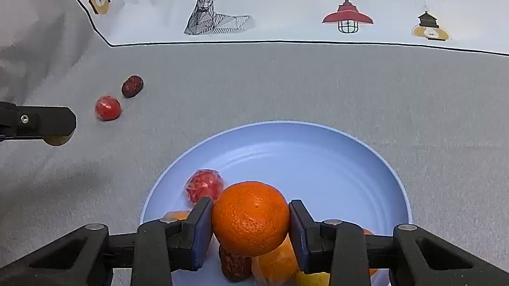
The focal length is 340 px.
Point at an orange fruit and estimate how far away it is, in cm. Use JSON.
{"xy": [250, 215], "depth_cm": 12.2}
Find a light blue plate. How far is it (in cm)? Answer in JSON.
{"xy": [320, 166], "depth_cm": 29.2}
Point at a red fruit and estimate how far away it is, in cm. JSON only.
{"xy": [205, 184], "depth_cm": 26.6}
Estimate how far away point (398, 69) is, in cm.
41.1
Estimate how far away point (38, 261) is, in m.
0.07
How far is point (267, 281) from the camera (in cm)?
20.5
